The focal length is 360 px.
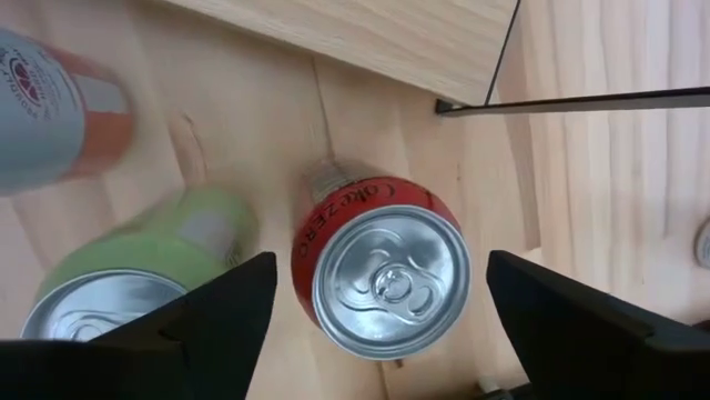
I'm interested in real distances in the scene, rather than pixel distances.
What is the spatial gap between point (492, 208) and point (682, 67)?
0.18 meters

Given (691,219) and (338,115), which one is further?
(691,219)

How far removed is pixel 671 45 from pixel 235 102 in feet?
1.04

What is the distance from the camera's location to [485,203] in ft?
0.84

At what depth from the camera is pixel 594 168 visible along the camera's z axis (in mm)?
270

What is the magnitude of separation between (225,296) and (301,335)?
0.613 ft

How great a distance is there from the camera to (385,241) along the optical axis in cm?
11.7

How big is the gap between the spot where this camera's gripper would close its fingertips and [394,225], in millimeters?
13

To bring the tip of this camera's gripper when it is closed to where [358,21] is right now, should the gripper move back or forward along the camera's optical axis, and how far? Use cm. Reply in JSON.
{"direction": "forward", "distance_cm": 6.9}

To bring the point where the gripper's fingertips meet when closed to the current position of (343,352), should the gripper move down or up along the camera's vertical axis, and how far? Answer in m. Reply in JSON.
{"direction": "down", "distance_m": 0.089}

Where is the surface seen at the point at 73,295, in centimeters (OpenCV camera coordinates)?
(-8.2, 2.7, 10.5)

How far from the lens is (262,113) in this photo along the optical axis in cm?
21.6

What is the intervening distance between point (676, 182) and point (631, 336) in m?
0.32

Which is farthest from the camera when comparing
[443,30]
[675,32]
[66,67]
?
[675,32]

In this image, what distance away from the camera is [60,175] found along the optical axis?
14.7 centimetres

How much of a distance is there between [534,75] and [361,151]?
0.13m

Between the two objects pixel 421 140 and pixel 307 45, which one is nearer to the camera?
pixel 307 45

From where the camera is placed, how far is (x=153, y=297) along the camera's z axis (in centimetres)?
10.8

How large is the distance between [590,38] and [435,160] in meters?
0.14

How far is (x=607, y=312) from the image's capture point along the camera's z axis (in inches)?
2.59

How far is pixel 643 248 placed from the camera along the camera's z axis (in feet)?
0.96

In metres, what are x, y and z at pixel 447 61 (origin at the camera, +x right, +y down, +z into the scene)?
(0.051, -0.074, 0.190)

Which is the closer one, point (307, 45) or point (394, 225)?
point (394, 225)

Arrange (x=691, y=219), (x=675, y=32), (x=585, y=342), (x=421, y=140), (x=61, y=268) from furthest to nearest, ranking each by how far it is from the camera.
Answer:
(x=691, y=219), (x=675, y=32), (x=421, y=140), (x=61, y=268), (x=585, y=342)

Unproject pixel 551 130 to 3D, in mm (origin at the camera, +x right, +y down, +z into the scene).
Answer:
(144, -52, 257)

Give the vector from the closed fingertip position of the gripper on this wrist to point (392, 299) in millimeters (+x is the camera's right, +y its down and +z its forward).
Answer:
(3, 13, 9)

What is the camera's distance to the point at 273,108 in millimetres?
217
